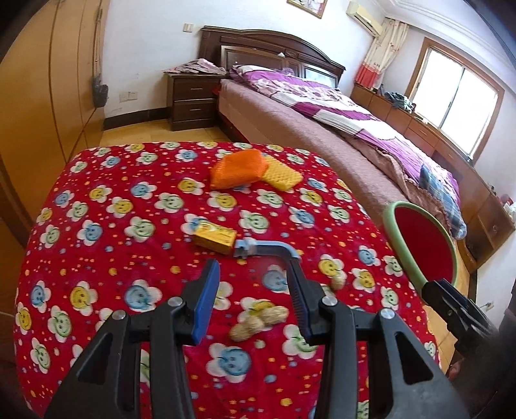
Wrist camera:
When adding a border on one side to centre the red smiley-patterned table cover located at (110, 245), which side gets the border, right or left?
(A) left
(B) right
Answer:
A
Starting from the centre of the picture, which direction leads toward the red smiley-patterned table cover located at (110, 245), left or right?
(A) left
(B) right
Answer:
A
